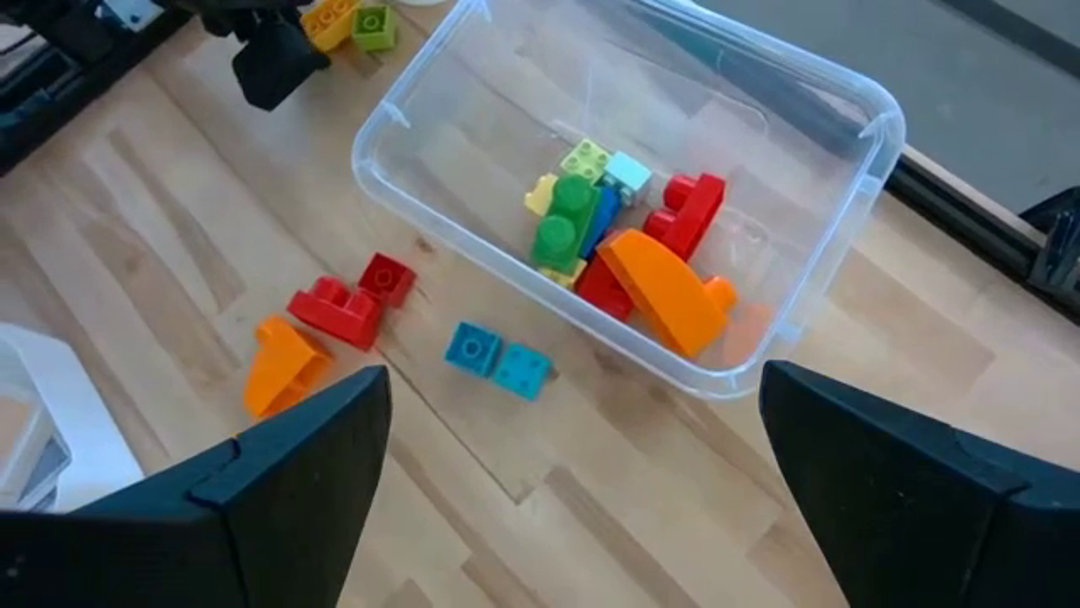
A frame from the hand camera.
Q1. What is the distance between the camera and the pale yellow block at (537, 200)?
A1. roughly 0.412 metres

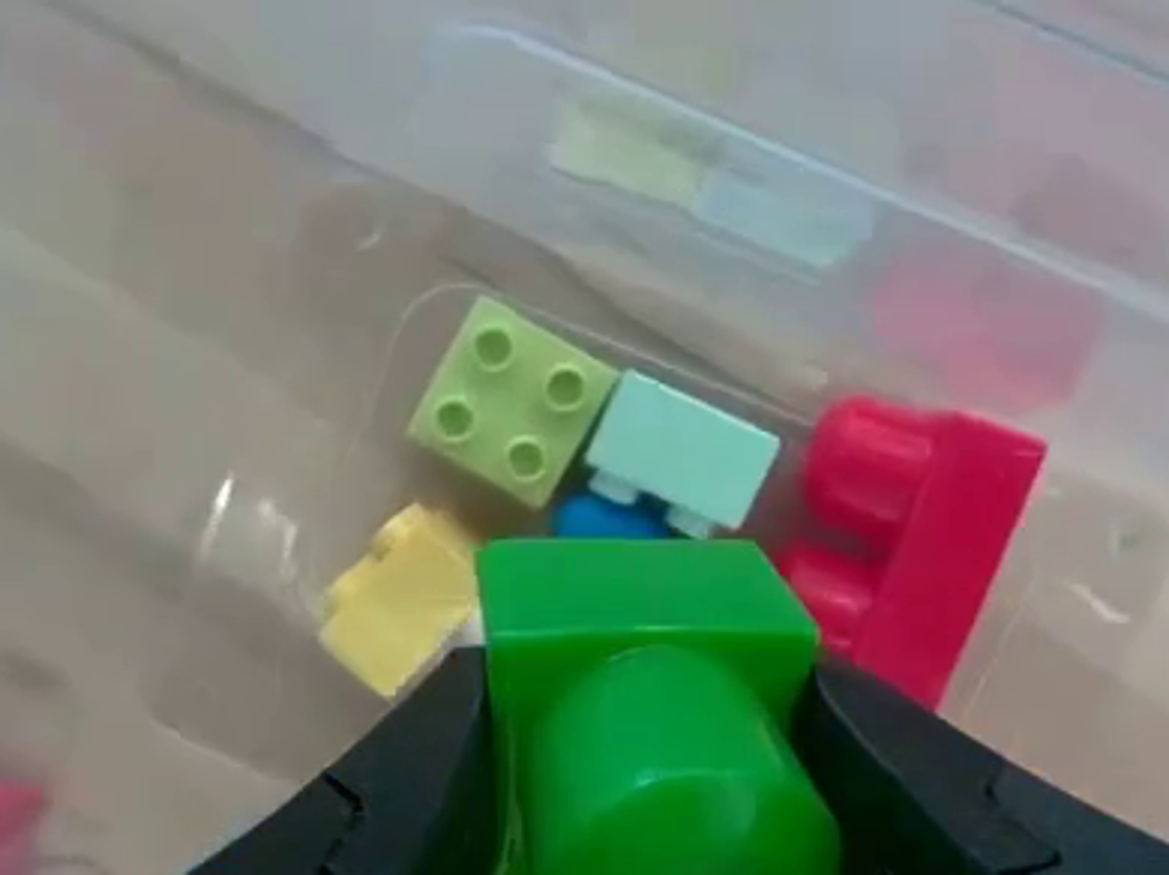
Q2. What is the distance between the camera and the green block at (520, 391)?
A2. roughly 0.193 metres

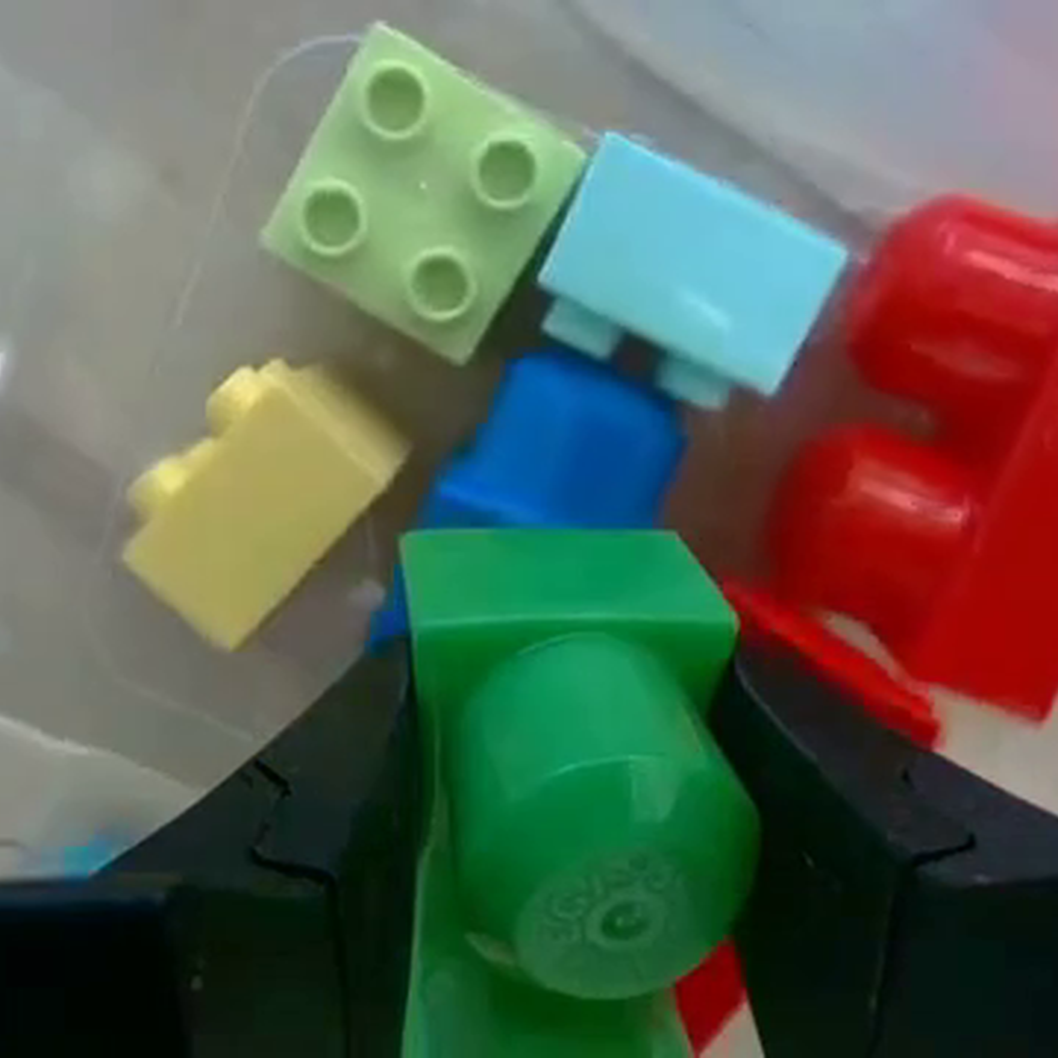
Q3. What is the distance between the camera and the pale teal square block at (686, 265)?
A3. roughly 0.116 metres

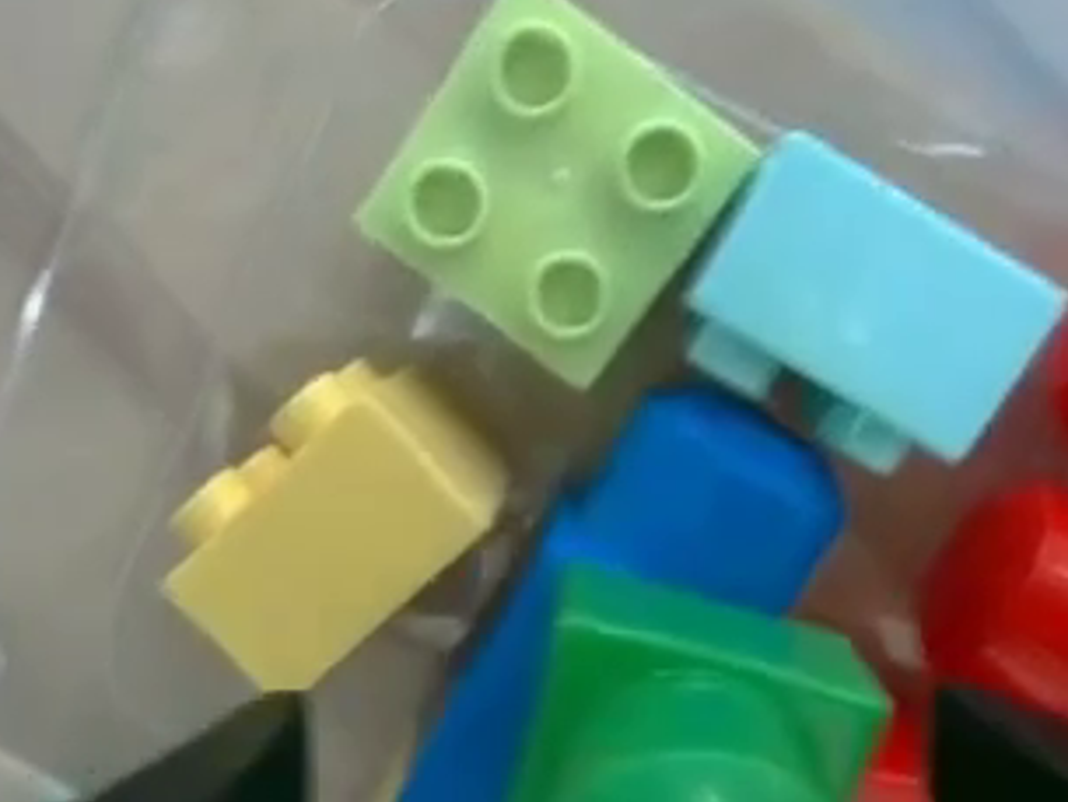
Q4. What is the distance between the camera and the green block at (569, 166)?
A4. roughly 0.119 metres

